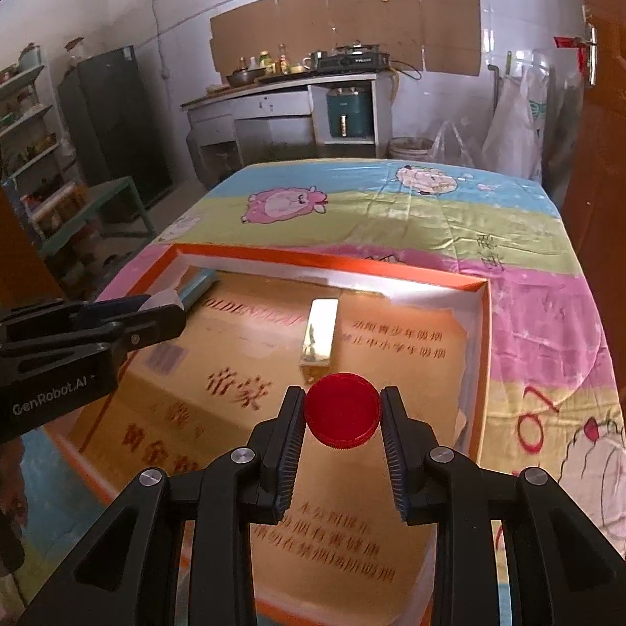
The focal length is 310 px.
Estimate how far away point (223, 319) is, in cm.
24.3
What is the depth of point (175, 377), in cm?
20.5
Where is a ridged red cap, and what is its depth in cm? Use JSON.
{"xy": [344, 410], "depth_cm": 11.6}
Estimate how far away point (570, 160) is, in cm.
95.2
